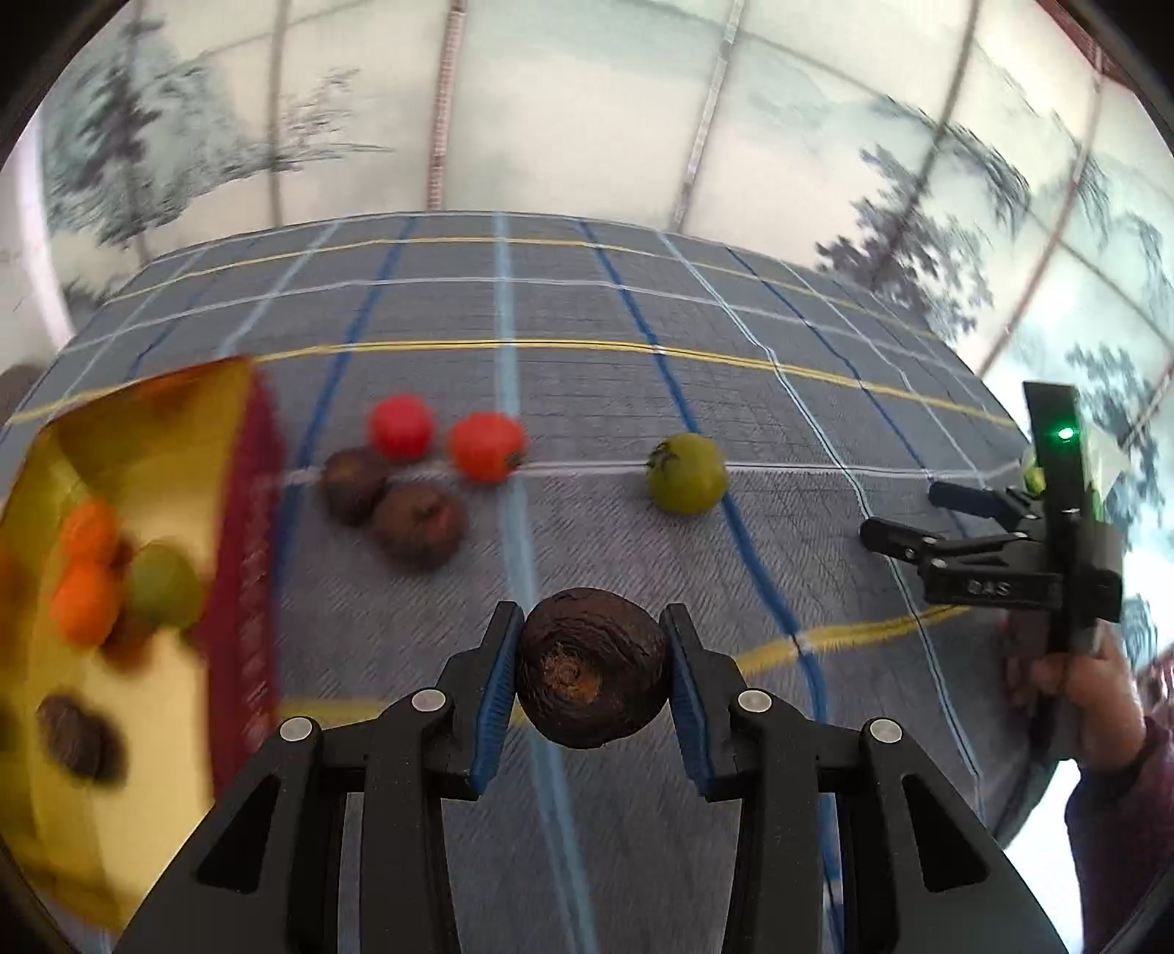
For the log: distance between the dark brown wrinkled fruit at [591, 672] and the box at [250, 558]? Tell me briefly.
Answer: Roughly 127 mm.
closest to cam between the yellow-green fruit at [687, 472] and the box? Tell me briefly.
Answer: The box is in front.
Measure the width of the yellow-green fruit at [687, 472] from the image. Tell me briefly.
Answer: It's about 37 mm across.
